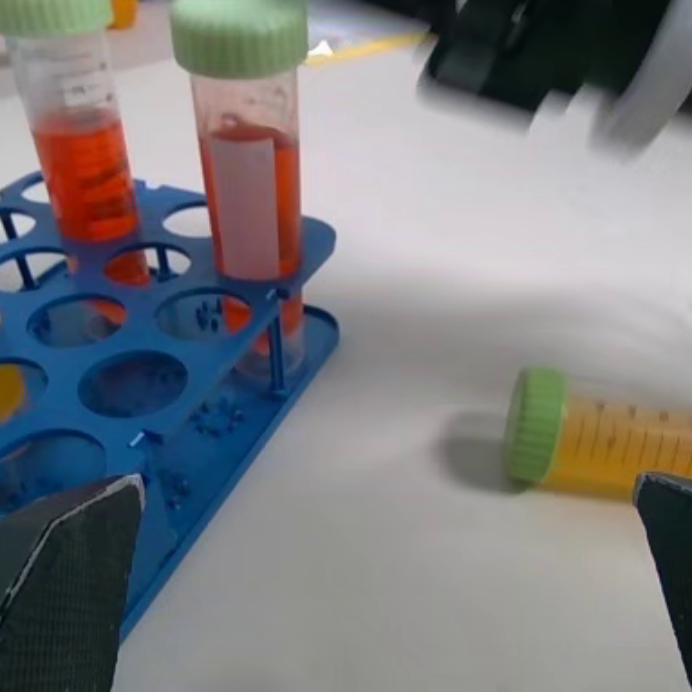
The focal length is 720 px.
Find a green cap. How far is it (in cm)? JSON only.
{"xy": [224, 37], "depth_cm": 17.1}
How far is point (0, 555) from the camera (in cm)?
7.1
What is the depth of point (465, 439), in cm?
23.2
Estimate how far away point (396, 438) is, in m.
0.233
